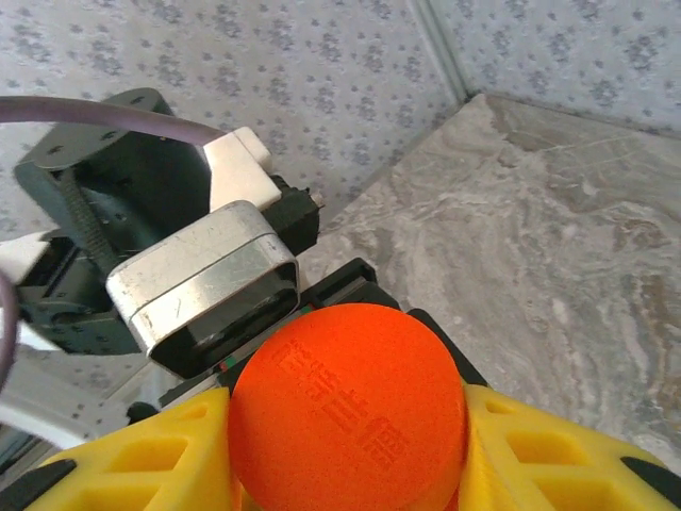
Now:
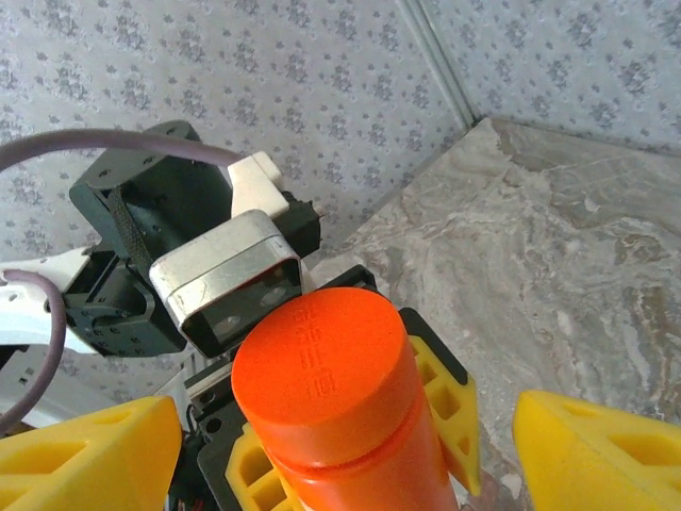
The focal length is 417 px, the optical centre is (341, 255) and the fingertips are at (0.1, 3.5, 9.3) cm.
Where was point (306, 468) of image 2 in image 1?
out of view
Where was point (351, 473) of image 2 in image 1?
out of view
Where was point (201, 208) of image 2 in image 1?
[174, 194]
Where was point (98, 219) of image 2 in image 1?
[50, 204]
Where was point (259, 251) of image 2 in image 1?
[247, 255]
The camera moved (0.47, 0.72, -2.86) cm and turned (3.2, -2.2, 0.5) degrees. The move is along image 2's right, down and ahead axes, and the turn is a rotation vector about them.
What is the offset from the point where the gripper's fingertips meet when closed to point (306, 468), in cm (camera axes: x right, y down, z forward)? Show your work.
In image 1: out of view, so can't triangulate
Depth ≈ 9.9 cm
Right of the camera = (x - centre x) · depth / focal length = (306 - 341) · 9.9 / 417 = -0.8 cm
Down from the camera = (y - centre y) · depth / focal length = (468 - 255) · 9.9 / 417 = 5.1 cm
Offset = (right, down, depth) - fingertips = (-0.8, 5.1, 9.9) - (0.1, 3.5, 9.3) = (-0.9, 1.6, 0.6) cm
Would closing now pinch that exact spot? maybe
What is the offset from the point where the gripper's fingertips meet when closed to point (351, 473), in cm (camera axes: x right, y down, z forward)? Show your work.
In image 1: out of view, so can't triangulate
Depth ≈ 9.5 cm
Right of the camera = (x - centre x) · depth / focal length = (351 - 341) · 9.5 / 417 = 0.2 cm
Down from the camera = (y - centre y) · depth / focal length = (473 - 255) · 9.5 / 417 = 5.0 cm
Offset = (right, down, depth) - fingertips = (0.2, 5.0, 9.5) - (0.1, 3.5, 9.3) = (0.1, 1.5, 0.2) cm
Would closing now pinch that exact spot? maybe
